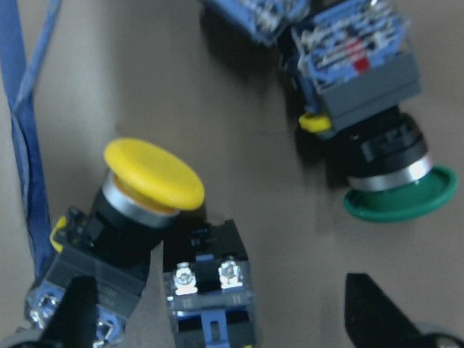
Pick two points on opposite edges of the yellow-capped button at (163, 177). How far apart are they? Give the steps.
Physical span ≈ 3.8 cm
Endpoints: (104, 157), (204, 191)
Span in pixels = √((204 − 104)² + (191 − 157)²) = 106 px
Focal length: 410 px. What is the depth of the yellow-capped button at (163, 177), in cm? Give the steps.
Distance = focal length × physical span / span in pixels = 410 × 3.8 / 106 = 14.7 cm
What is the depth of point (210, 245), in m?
0.151
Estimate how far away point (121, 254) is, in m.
0.141
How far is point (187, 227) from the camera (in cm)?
16.8
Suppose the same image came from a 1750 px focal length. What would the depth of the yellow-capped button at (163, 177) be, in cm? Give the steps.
Distance = focal length × physical span / span in pixels = 1750 × 3.8 / 106 = 62.7 cm
